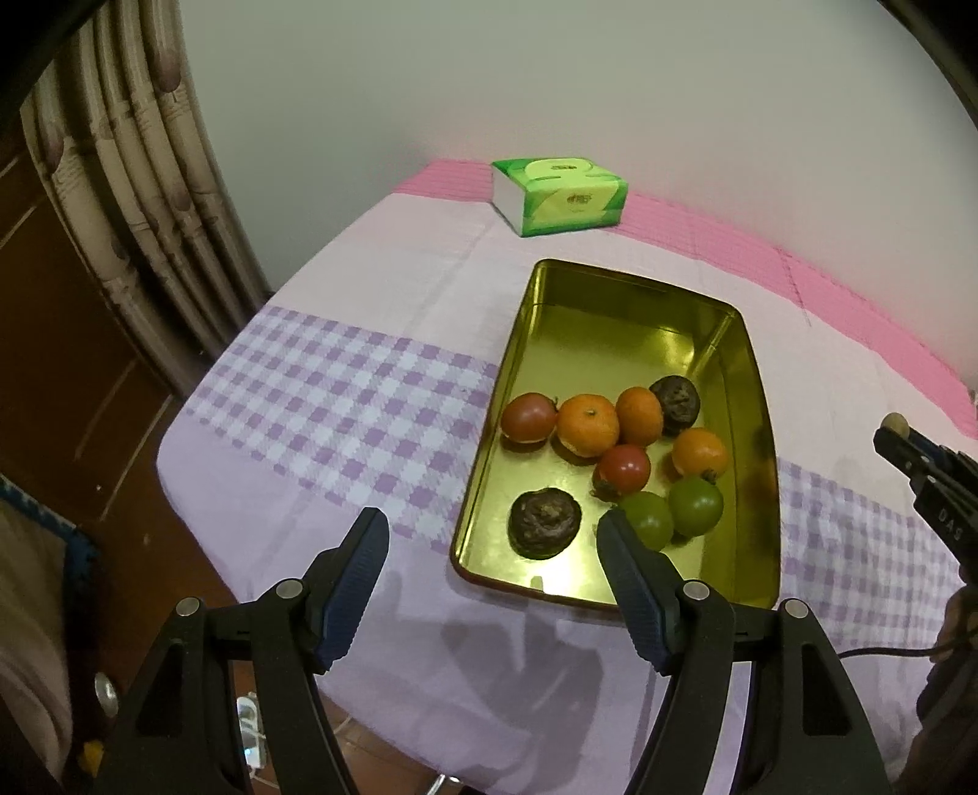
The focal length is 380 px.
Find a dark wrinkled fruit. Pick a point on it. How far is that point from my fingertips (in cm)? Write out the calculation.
Where the fingertips would meet: at (490, 512), depth ≈ 13.1 cm
Dark wrinkled fruit: at (544, 520), depth ≈ 18.6 cm
Forward = object depth − fingertip depth = 18.6 − 13.1 = 5.5 cm
Right of the fingertips ≈ 2.8 cm
Down from the fingertips ≈ 1.9 cm
Distance = √(forward² + right² + down²) = √(5.5² + 2.8² + 1.9²) = 6.5 cm
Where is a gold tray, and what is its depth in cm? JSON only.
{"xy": [588, 329], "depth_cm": 29.0}
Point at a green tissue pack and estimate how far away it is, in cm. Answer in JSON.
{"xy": [541, 194], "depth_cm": 32.9}
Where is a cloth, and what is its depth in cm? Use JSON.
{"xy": [348, 399], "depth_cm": 25.8}
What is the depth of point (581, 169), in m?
0.35
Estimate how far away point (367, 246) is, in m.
0.36
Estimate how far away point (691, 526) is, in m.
0.18
